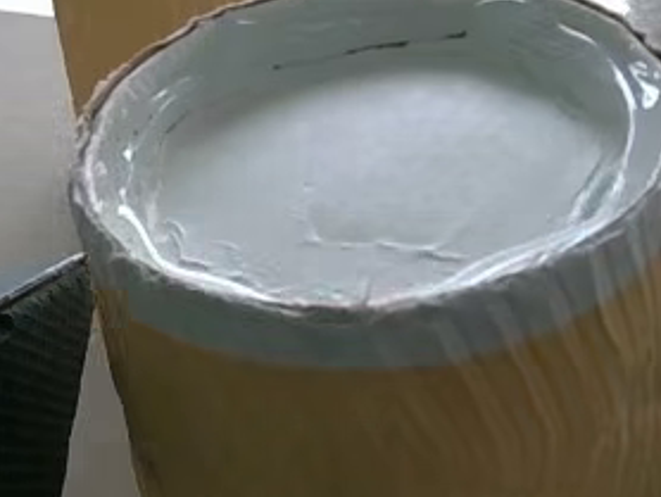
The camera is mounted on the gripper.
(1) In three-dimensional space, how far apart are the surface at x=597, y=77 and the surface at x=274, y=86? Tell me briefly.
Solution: ~3.2 centimeters
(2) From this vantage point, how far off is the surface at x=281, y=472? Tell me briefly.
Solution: Somewhere near 7.5 centimeters.
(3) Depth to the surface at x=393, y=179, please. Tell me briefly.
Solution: 7.8 centimeters or so.
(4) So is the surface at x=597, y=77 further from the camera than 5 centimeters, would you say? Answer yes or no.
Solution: Yes.
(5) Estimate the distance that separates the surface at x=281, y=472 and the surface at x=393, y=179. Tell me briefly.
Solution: Just about 2.5 centimeters.
